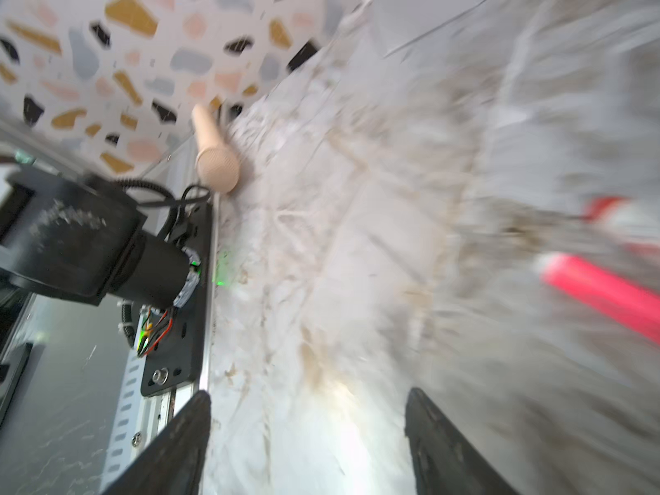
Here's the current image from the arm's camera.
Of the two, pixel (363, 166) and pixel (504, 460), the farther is pixel (363, 166).
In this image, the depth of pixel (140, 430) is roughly 234mm.
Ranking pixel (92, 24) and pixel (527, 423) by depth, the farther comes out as pixel (92, 24).
